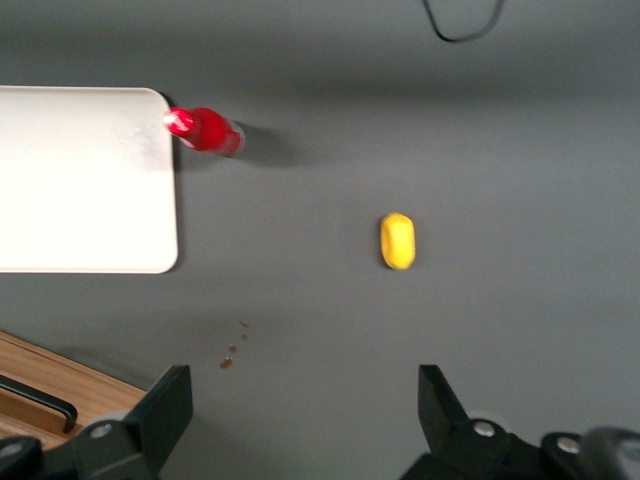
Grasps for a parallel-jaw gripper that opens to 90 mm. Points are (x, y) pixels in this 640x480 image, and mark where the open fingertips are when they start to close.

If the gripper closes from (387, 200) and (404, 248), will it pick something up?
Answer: No

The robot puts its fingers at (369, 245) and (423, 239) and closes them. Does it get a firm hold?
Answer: Yes

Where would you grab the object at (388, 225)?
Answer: [[375, 242], [417, 238]]

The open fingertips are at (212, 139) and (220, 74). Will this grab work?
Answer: No

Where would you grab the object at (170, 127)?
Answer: [[188, 159], [193, 94]]

